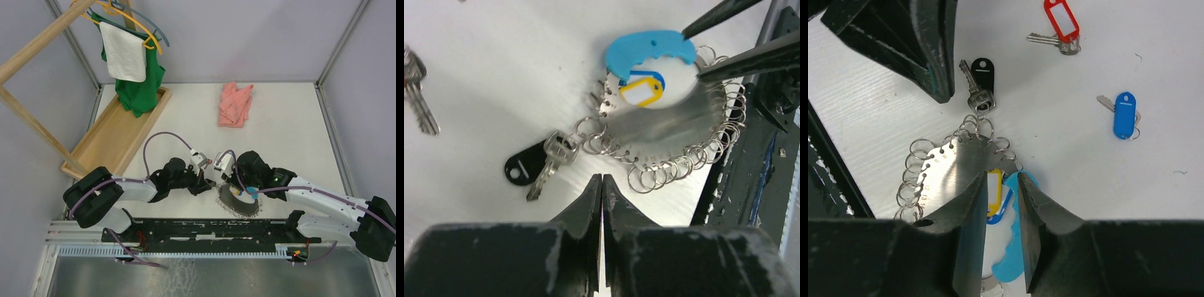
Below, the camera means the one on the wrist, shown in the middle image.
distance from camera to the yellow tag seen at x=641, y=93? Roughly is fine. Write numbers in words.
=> Twenty-one centimetres
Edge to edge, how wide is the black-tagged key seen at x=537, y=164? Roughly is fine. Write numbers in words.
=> Three centimetres
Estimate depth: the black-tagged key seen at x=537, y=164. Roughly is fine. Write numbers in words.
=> Sixteen centimetres
